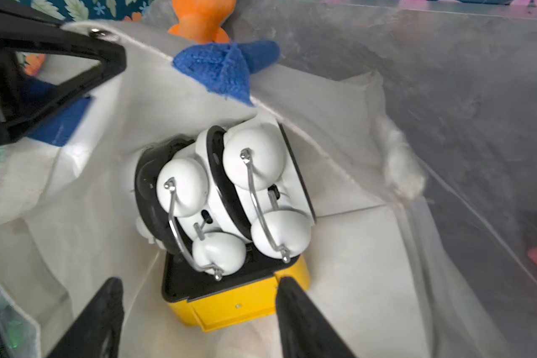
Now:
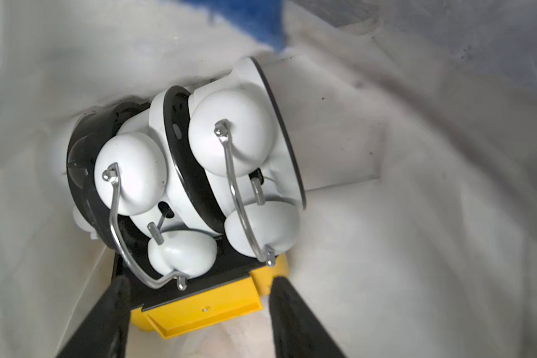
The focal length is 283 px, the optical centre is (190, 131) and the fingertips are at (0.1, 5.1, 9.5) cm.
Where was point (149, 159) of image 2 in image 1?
[196, 175]
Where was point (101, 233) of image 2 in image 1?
[160, 234]
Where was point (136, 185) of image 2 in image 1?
[187, 193]
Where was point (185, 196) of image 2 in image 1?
[221, 205]
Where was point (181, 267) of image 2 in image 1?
[217, 261]
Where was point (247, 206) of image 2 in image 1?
[266, 214]
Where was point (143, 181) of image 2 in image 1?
[191, 191]
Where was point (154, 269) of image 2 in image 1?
[197, 262]
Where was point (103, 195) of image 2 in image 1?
[163, 202]
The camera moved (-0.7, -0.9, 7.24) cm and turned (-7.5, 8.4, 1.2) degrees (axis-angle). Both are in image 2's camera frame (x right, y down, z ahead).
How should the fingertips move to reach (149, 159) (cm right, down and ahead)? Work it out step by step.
In image 1: (196, 175)
Lens distortion: small, but non-square pixels can throw off triangulation
Depth ~ 15.3 cm
Right of the camera = (x - centre x) * depth / focal length = (149 - 190) * 15.3 / 283 = -2.2 cm
Down from the camera = (y - centre y) * depth / focal length = (159 - 131) * 15.3 / 283 = 1.5 cm
From the fingertips = (right, down, depth) - fingertips = (-2.2, 1.5, 15.3) - (0.1, 5.1, 9.5) = (-2.3, -3.6, 5.8) cm
Between the fingers? no
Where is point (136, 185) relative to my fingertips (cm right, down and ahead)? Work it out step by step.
In image 1: (187, 193)
Lens distortion: small, but non-square pixels can throw off triangulation
Depth ~ 15.2 cm
Right of the camera ~ -2.9 cm
Down from the camera ~ 2.7 cm
From the fingertips = (right, down, depth) - fingertips = (-2.9, 2.7, 15.2) - (0.1, 5.1, 9.5) = (-3.0, -2.4, 5.7) cm
Between the fingers? no
